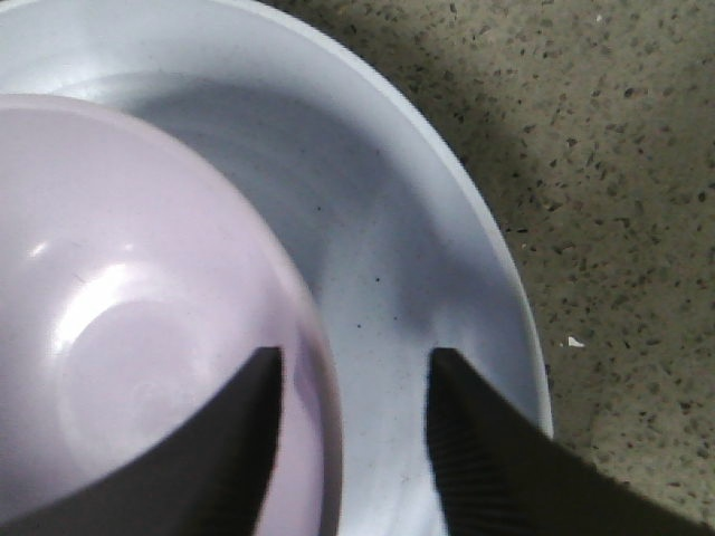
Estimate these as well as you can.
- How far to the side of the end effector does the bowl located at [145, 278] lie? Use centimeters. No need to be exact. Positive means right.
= -6
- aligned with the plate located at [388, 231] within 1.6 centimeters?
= no
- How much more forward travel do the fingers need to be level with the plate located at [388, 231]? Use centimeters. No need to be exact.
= 3
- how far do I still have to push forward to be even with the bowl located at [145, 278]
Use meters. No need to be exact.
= 0.04
